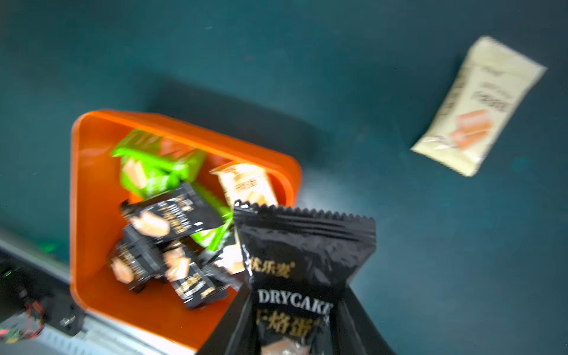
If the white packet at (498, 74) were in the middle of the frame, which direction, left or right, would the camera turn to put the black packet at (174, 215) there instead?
Left.
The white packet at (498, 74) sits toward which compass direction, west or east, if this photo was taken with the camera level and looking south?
West.
